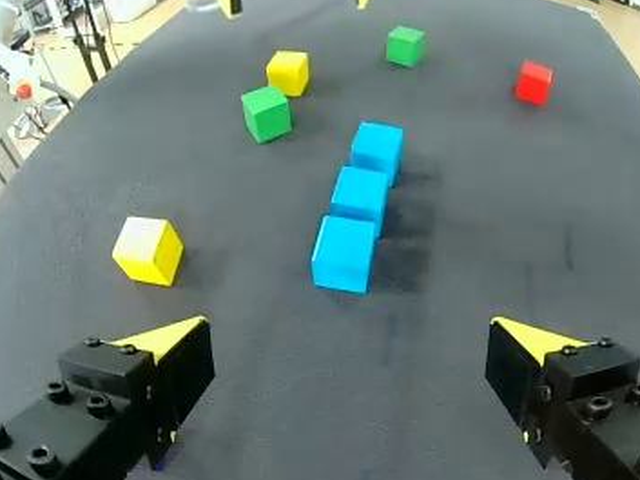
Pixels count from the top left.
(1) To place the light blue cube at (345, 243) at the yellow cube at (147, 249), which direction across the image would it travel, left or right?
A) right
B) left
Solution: B
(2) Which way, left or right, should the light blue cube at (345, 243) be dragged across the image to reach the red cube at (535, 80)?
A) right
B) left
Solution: A
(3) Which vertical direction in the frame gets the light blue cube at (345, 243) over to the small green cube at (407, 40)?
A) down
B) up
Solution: B
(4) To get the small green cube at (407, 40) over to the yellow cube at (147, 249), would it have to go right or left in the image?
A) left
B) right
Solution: A
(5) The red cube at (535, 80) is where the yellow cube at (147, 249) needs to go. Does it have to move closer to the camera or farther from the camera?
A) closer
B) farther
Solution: B
